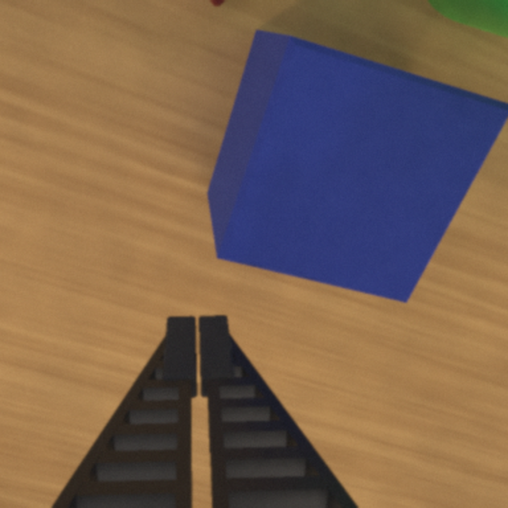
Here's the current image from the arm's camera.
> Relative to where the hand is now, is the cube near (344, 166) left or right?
right
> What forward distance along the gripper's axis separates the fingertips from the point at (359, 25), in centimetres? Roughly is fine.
5
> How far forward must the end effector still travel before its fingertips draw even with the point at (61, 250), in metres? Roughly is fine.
0.05
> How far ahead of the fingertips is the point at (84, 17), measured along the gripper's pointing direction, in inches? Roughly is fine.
2
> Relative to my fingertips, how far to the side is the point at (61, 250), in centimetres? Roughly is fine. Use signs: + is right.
-5
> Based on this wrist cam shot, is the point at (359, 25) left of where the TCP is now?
no
